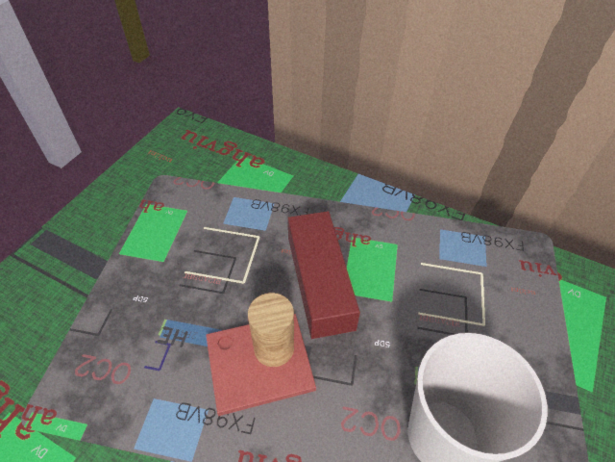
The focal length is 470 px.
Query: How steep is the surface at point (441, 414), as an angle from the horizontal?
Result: 0°
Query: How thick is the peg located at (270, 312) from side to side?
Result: 3.5 cm
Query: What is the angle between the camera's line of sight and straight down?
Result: 38°
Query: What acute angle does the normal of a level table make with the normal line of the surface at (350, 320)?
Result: 90°
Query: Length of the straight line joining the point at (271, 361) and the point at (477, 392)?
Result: 16.1 cm
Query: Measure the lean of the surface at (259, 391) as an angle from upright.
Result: 90°
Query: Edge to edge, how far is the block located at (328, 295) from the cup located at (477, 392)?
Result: 7.7 cm
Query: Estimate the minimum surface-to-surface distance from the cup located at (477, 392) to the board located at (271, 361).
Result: 7.7 cm
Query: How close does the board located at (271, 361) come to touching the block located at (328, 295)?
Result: 0.8 cm
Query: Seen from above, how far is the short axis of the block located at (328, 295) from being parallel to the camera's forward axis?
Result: 78°
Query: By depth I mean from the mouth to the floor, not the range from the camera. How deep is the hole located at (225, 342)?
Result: 0.3 cm
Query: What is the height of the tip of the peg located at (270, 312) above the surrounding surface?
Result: 6.1 cm
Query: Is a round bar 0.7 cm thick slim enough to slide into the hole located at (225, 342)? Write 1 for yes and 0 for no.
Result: 1
